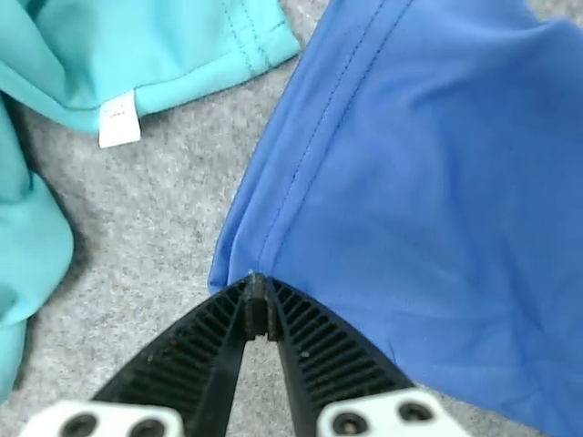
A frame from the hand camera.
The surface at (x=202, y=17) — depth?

approx. 5.5 inches

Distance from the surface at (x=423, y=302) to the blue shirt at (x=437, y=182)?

approx. 1.9 inches

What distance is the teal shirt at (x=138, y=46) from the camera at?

approx. 5.8 inches

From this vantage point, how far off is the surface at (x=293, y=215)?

approx. 6.0 inches

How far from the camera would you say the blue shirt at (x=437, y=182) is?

approx. 5.9 inches

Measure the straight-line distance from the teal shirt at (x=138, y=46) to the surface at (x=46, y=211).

approx. 2.7 inches

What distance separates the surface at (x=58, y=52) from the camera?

approx. 5.6 inches

